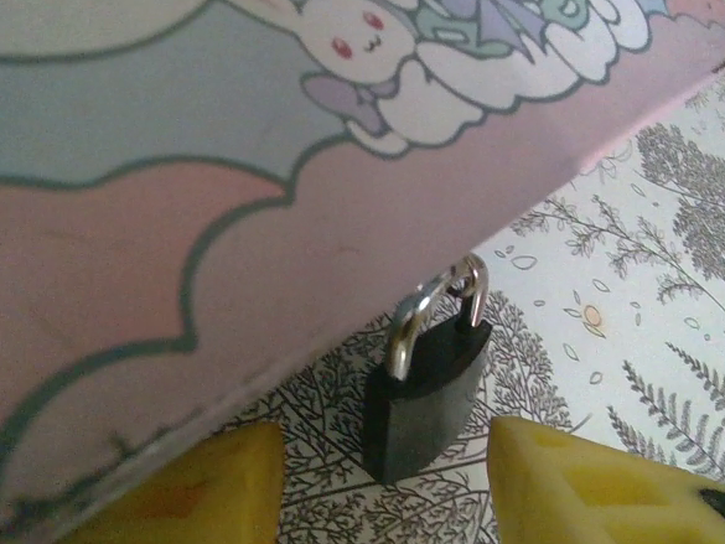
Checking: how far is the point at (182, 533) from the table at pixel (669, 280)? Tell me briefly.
20.0 cm
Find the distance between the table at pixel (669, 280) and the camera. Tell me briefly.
Close to 19.2 cm.
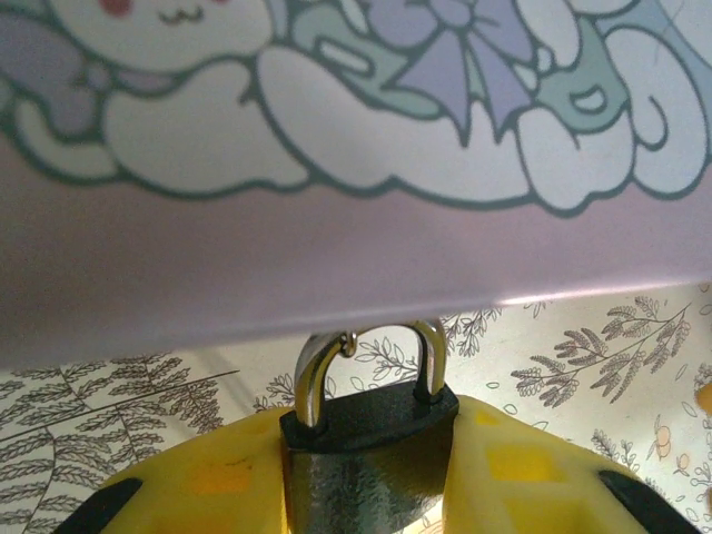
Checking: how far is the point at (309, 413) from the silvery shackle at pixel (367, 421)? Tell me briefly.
1.0 cm
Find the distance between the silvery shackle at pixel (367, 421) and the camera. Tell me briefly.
Close to 7.2 cm.
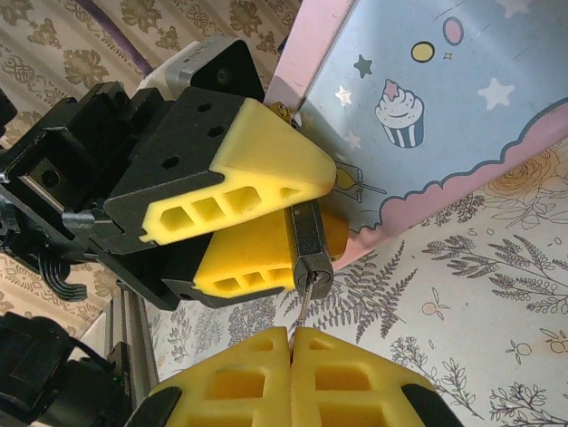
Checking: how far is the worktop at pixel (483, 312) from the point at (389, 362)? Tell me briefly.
13.7 cm
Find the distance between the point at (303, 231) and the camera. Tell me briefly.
Close to 11.1 cm.
